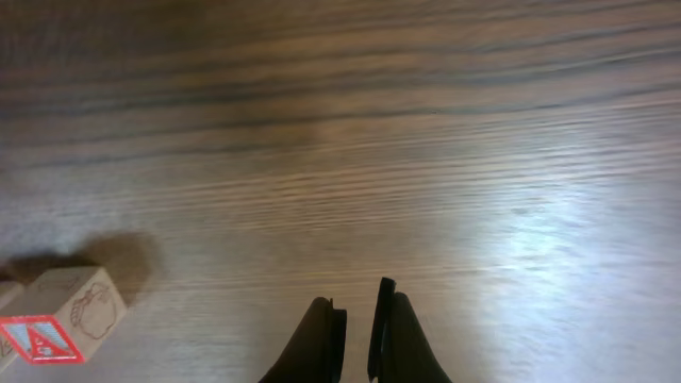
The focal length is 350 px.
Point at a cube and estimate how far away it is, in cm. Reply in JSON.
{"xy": [60, 319], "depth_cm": 14.7}
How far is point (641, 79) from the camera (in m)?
0.114
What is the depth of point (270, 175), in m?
0.139
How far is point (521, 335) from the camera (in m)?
0.172
